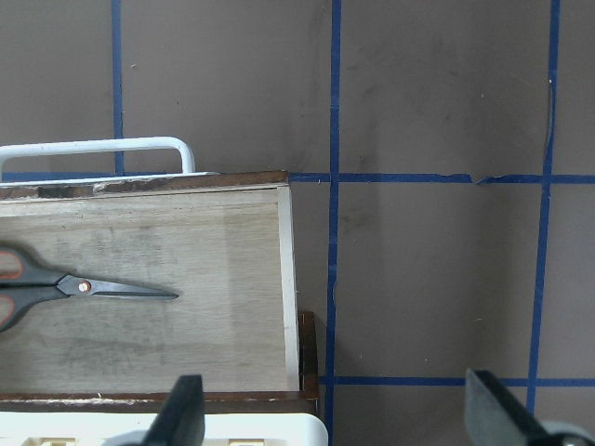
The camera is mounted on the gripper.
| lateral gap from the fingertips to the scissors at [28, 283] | 246 millimeters to the left |
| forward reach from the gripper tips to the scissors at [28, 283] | 206 millimeters |
